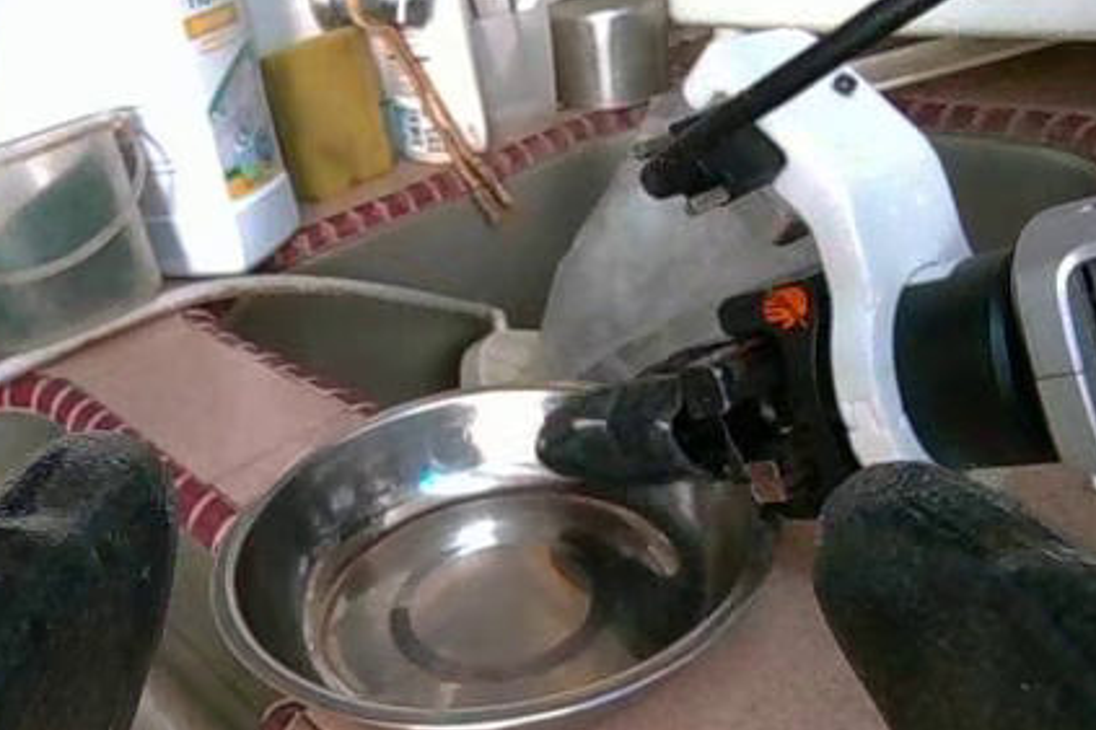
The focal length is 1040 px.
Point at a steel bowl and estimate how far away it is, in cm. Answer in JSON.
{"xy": [423, 583], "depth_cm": 31.3}
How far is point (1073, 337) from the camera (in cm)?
19.6
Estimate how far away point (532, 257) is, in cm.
70.2
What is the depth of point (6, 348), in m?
0.49
